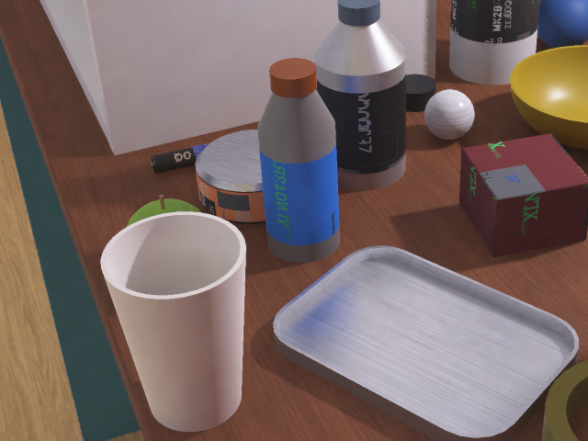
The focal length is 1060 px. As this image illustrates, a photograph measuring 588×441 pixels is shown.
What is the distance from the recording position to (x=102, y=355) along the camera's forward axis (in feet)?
5.424

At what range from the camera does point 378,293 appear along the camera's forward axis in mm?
695

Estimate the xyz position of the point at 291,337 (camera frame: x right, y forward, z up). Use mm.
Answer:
(-1, 664, -73)

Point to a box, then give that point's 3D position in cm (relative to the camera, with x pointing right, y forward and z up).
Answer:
(525, 195), at (15.3, 69.9, 1.7)

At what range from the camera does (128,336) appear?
57.5 cm

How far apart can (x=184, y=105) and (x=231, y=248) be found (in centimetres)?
29.9

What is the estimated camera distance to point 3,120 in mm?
2666

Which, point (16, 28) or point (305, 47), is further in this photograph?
point (16, 28)

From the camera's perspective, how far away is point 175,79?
848mm

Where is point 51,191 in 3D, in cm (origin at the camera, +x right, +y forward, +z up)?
(-33.5, 147.0, 4.0)

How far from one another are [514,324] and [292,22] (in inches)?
13.00

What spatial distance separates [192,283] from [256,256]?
4.99 inches

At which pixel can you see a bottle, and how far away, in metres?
(299, 165), 0.686 metres

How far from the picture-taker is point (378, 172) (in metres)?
0.794

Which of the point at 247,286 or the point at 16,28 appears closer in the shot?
the point at 247,286

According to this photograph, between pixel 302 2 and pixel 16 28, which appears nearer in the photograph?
pixel 302 2

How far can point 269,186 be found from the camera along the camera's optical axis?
707mm

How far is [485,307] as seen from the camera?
0.678 m

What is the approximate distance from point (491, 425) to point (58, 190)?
40.7cm

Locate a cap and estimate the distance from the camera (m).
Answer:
[419,92], 0.886 m
